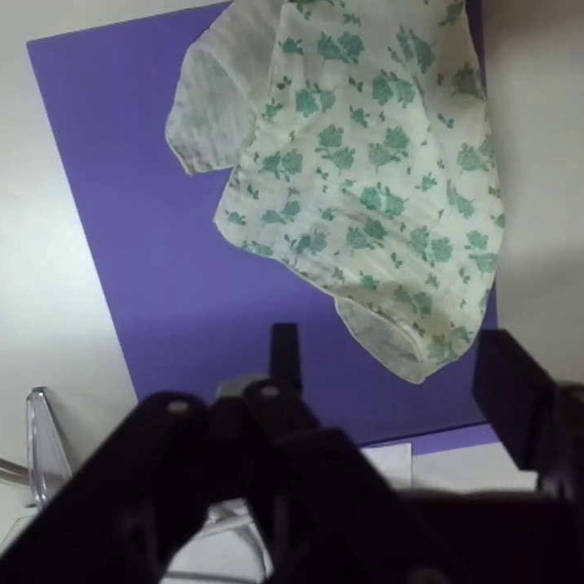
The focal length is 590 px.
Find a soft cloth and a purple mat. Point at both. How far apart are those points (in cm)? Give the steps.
Soft cloth: at (366, 178), depth ≈ 33.8 cm
Purple mat: at (158, 244), depth ≈ 38.4 cm
Gap in the image plane ≈ 13.2 cm
Depth gap = 38.4 - 33.8 = 4.6 cm
Straight-line distance = sqrt(gap in the image plane^2 + depth gap^2) = sqrt(13.2^2 + 4.6^2) = 14.0 cm
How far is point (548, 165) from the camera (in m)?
0.37
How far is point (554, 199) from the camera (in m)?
0.38
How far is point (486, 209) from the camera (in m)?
0.35
